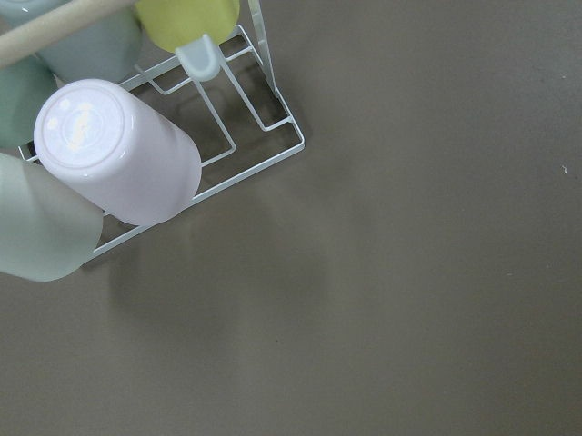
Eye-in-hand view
### Camera distance of pixel (x=494, y=278) in inches?
about 13.7 in

### Please report the distance between the lens and pixel (x=244, y=199). (in inches)
about 14.6 in

### Report the depth value at pixel (x=457, y=205). (in inches)
about 14.2 in

### How long would a straight line from pixel (x=518, y=350) to pixel (x=457, y=205) be in inches?
about 4.9 in

### Distance from pixel (x=189, y=97) to pixel (x=118, y=230) in inches?
about 5.3 in

### Camera distance of pixel (x=189, y=97) in inches?
about 15.3 in

